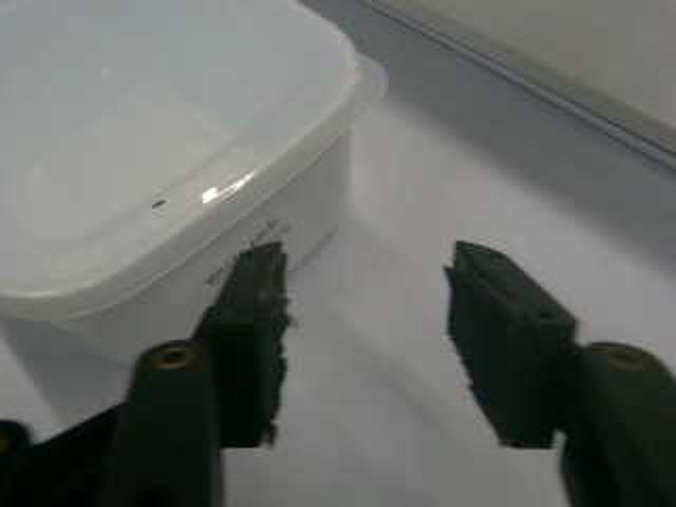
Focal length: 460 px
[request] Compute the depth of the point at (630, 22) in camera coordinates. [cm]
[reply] 20.1 cm
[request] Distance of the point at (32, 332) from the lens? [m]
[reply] 0.160 m
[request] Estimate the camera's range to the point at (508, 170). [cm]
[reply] 18.5 cm
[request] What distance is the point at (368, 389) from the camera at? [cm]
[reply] 14.5 cm
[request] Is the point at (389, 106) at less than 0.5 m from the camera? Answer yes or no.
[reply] yes
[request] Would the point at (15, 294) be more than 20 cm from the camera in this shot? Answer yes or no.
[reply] no
